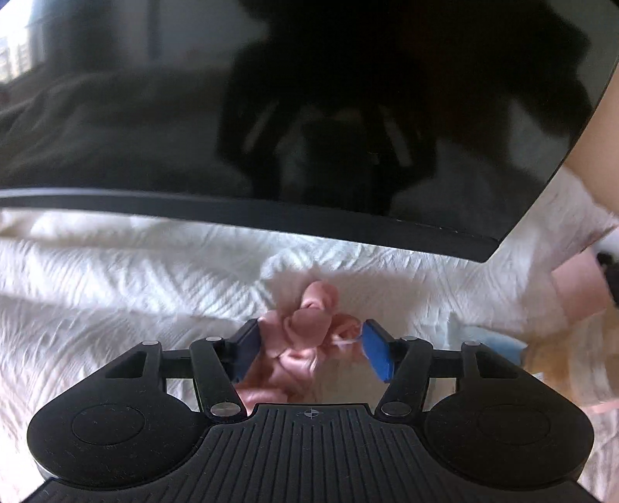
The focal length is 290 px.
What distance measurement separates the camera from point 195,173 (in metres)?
0.100

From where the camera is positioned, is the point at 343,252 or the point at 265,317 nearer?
the point at 265,317

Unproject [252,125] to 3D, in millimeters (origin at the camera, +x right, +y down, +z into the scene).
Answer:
(-18, -41, 83)

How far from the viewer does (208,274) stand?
0.477ft

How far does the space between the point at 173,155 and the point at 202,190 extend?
19mm

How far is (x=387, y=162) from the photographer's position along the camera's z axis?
0.094 m

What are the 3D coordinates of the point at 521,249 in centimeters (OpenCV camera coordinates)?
(18.5, -0.6, 20.5)

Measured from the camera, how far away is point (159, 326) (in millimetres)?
130

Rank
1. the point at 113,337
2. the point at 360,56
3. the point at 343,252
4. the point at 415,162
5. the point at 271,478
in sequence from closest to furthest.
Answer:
the point at 271,478, the point at 360,56, the point at 415,162, the point at 113,337, the point at 343,252

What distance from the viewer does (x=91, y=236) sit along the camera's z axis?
0.452 ft

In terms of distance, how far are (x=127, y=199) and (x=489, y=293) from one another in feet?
0.838

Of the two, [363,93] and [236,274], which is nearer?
[363,93]

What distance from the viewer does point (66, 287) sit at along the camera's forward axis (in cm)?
12.2

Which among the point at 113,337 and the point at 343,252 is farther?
the point at 343,252

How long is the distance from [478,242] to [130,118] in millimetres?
157

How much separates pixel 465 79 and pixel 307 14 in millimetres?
48

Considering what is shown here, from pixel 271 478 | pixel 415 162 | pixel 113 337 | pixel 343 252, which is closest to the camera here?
pixel 271 478

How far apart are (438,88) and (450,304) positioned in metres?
0.168

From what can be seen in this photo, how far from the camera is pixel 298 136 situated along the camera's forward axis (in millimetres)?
87

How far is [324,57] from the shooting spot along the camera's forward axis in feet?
0.210

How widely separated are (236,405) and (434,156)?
0.097m

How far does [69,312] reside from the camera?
0.388ft

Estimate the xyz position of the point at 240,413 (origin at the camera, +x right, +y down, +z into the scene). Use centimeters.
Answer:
(-1.6, 3.7, 6.0)
